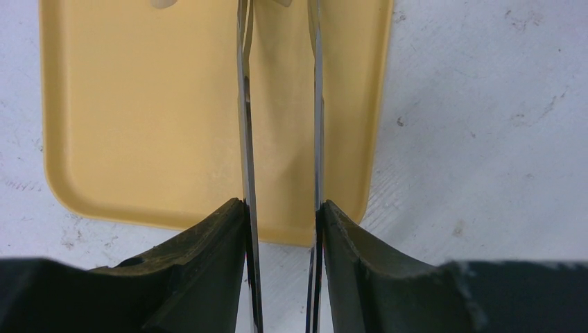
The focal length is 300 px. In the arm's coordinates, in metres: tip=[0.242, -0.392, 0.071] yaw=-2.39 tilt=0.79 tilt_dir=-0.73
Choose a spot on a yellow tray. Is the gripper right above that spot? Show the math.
Yellow tray: pixel (141, 121)
Going straight down, the gripper lands at: (292, 187)
Gap right in the picture ≈ -0.105 m
Gap up in the picture ≈ 0.045 m
Picture right, in the arm's axes = (cos(yaw), sin(yaw)) = (cos(-2.39), sin(-2.39)) = (-0.731, -0.683)
Picture up, in the arm's axes = (-sin(yaw), cos(yaw)) = (0.683, -0.731)
Move = gap right × picture right + gap up × picture up = -0.105 × (-0.731, -0.683) + 0.045 × (0.683, -0.731) = (0.107, 0.039) m
New position = tip + move = (0.242, -0.392) + (0.107, 0.039) = (0.349, -0.353) m
Length of the move = √(0.107² + 0.039²) = 0.114 m
Lined up (within 0.02 m)? 0.114 ≥ 0.02, so no
